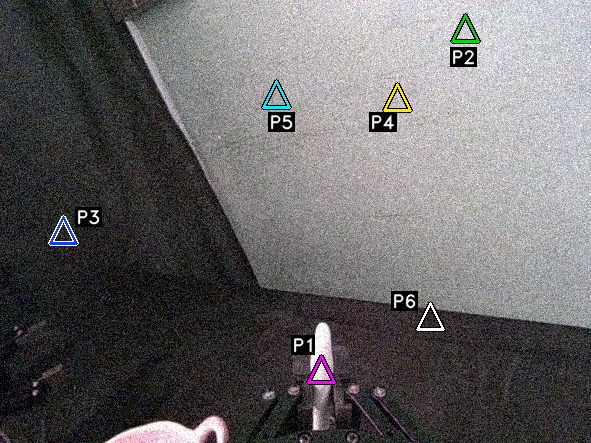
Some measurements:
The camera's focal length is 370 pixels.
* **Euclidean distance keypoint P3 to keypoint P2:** 881 millimeters
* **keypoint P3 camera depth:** 826 millimeters
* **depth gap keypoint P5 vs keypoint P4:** 115 millimeters
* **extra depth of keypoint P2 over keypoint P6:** 112 millimeters
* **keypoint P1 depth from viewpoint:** 144 millimeters
